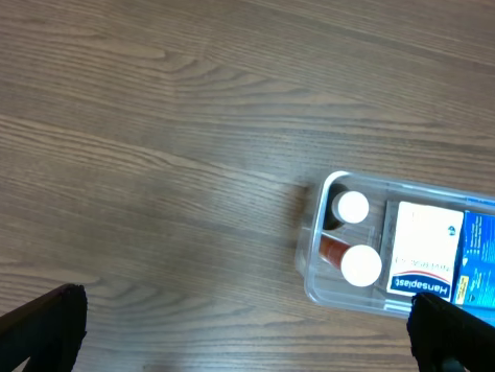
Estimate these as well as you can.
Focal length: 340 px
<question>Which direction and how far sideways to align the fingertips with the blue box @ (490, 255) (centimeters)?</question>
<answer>29.1 centimeters right, more or less.</answer>
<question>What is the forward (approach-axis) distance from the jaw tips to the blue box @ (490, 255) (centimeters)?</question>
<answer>Looks like 25.4 centimeters.</answer>
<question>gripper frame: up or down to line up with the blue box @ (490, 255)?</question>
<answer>You'd move down.</answer>
